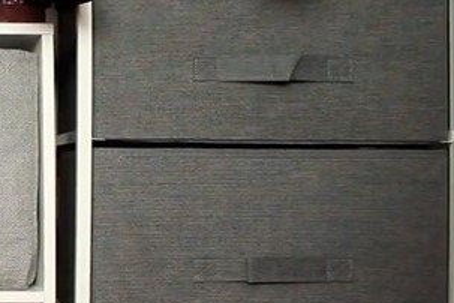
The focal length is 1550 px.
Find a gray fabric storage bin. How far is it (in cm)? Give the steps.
Pixel: (268, 243)
Opposite edges: (95, 243), (445, 243)
Apparent size = 445 - 95 = 350 px
True size ≈ 44.8 cm
Depth = focal length · true size / apparent size = 1550 · 44.8 / 350 = 198.4 cm
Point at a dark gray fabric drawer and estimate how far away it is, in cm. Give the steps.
Pixel: (270, 45)
Opposite edges: (93, 45), (447, 48)
Apparent size = √((447 - 93)² + (48 - 45)²) = 354 px
True size ≈ 45.0 cm
Depth = focal length · true size / apparent size = 1550 · 45.0 / 354 = 197.0 cm
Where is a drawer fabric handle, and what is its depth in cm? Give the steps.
Pixel: (273, 69)
Opposite edges: (194, 69), (351, 69)
Apparent size = 351 - 194 = 157 px
True size ≈ 20.0 cm
Depth = focal length · true size / apparent size = 1550 · 20.0 / 157 = 197.5 cm
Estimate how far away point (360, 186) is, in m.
1.98
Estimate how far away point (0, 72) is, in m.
2.02
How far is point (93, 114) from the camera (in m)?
1.97
